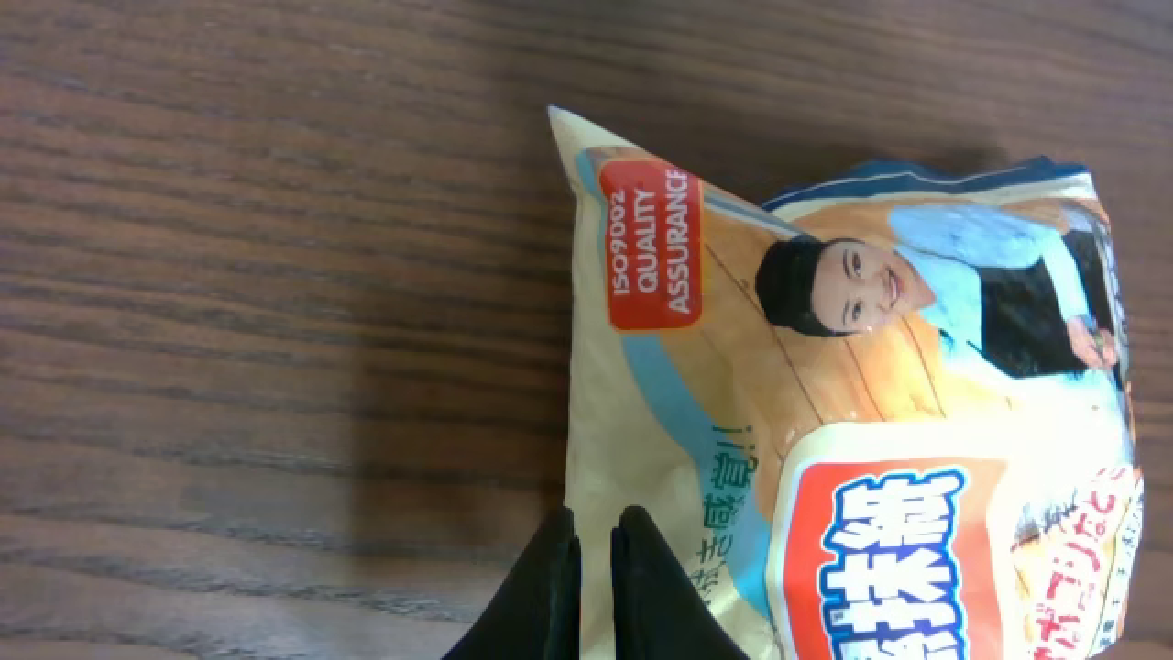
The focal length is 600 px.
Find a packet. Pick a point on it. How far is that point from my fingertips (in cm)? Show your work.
Where the fingertips would meet: pixel (585, 541), depth ≈ 9.5 cm
Packet: pixel (849, 356), depth ≈ 9.1 cm
Ahead = object depth − fingertip depth = 9.1 − 9.5 = -0.4 cm
Right of the fingertips ≈ 4.1 cm
Down from the fingertips ≈ -3.0 cm
Distance = √(ahead² + right² + down²) = √((-0.4)² + 4.1² + (-3.0)²) = 5.1 cm
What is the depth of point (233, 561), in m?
0.112
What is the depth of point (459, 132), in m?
0.129
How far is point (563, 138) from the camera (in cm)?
10.6
